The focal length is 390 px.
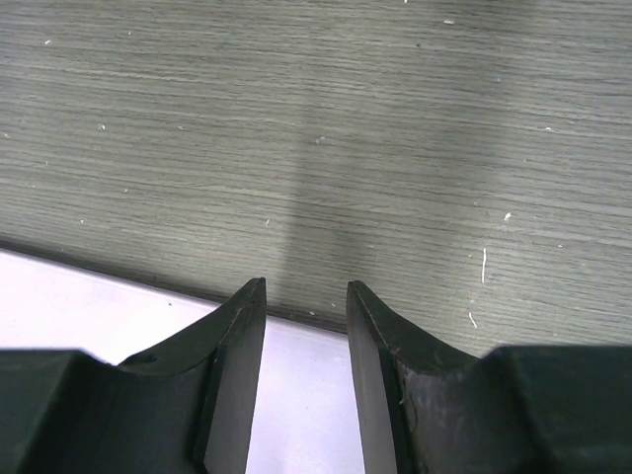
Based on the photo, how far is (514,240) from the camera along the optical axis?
0.177 meters

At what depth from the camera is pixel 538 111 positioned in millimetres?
169

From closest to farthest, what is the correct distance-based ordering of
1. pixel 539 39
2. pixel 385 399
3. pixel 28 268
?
1. pixel 385 399
2. pixel 539 39
3. pixel 28 268

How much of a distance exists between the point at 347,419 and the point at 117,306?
13.9 cm

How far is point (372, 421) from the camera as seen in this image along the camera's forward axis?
3.43 inches

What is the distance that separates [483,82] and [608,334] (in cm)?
12.8

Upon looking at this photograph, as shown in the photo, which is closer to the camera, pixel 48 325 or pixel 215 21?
pixel 215 21

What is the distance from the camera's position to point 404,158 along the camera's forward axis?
18.1cm

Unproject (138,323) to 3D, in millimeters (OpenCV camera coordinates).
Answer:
(-95, 45, 213)

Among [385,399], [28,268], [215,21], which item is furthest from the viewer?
[28,268]

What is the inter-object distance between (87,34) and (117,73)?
2.6 cm

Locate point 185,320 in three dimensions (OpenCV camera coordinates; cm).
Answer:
(-6.7, 4.2, 20.8)

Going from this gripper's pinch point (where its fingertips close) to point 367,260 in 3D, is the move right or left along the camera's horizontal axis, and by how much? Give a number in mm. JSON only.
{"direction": "right", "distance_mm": 30}

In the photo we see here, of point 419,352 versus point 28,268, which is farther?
point 28,268

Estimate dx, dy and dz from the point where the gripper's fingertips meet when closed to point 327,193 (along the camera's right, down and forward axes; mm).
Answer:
(10, -41, 40)

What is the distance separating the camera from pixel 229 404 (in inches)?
3.32

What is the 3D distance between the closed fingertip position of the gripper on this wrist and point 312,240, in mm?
48

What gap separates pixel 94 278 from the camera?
215mm

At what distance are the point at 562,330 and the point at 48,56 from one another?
294 millimetres

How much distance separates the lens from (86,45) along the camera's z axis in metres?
0.201

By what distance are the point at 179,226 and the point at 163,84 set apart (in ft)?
0.239

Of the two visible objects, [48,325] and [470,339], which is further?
[48,325]

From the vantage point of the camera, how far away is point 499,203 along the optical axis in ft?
0.579

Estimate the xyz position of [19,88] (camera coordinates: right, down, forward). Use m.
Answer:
(-0.160, -0.084, 0.211)

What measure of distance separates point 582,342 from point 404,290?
0.276ft

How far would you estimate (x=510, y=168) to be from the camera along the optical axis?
0.570 feet

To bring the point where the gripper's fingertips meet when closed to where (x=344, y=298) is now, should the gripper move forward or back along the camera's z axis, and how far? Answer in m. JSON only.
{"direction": "forward", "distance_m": 0.044}
